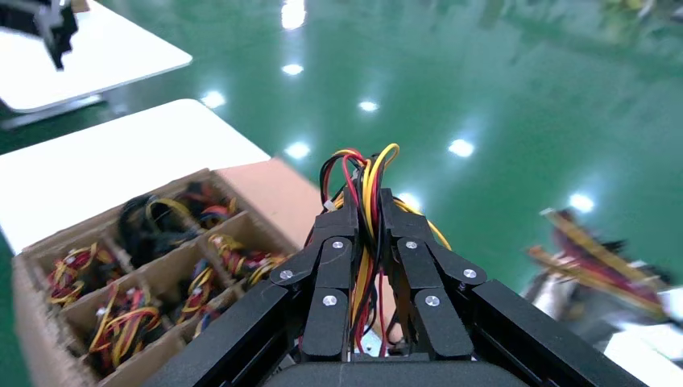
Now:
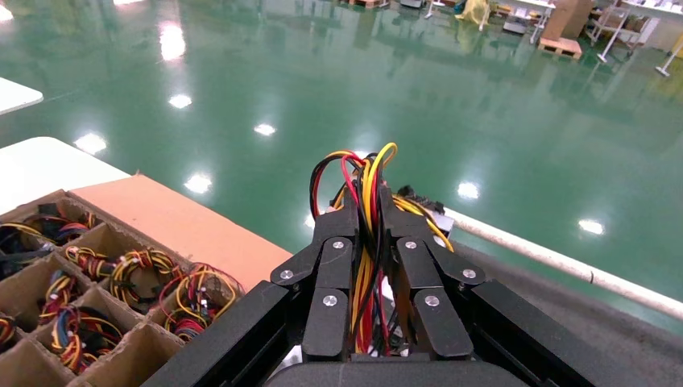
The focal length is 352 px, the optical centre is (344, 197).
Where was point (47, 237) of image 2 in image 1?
[192, 218]
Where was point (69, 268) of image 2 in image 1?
[210, 258]
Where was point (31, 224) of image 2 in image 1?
[180, 200]
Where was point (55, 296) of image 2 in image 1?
[197, 290]
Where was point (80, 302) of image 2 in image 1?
[218, 301]
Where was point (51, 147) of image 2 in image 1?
[187, 111]
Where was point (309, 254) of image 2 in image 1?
on the gripper
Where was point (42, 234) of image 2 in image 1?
[188, 213]
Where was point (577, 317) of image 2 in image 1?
out of view
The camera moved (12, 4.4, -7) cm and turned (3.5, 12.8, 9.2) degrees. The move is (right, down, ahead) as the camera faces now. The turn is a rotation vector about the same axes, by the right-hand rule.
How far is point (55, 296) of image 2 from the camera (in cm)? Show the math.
In image 1: (197, 290)
Lens distortion: small
Corrected for the turn = (197, 290) rotated by (-3.5, -12.8, -9.2) degrees = (111, 360)
Disparity in y = 360 - 296 = 64 px
Pixels from centre = 360 - 197 = 163 px
Depth = (focal length * move down - pixels from centre * move ahead) / disparity = (352 * 4.4 - 163 * (-7)) / 64 = (1548.8 - (-1141)) / 64 = 2689.8 / 64 = 42.0 cm
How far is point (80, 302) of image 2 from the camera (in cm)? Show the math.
In image 1: (218, 301)
Lens distortion: small
Corrected for the turn = (218, 301) rotated by (-3.5, -12.8, -9.2) degrees = (140, 366)
Disparity in y = 366 - 302 = 64 px
Pixels from centre = 366 - 197 = 169 px
Depth = (focal length * move down - pixels from centre * move ahead) / disparity = (352 * 4.4 - 169 * (-7)) / 64 = (1548.8 - (-1183)) / 64 = 2731.8 / 64 = 42.7 cm
